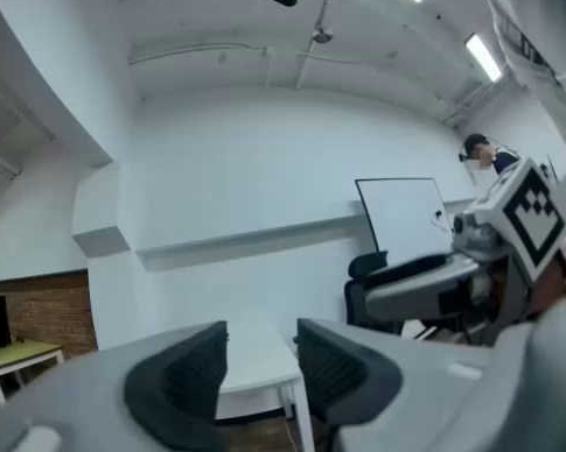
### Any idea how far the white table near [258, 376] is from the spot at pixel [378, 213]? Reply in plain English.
I'd say 121.0 centimetres.

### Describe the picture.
A wide-angle view past two dark gripper fingers shows a white-walled room with a white table, a whiteboard, a dark chair, a robot arm with a black-and-white marker, and a person in a cap on the right.

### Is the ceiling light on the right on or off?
The ceiling light is on.

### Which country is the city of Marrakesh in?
Morocco

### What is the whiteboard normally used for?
It is used for writing and drawing with erasable markers.

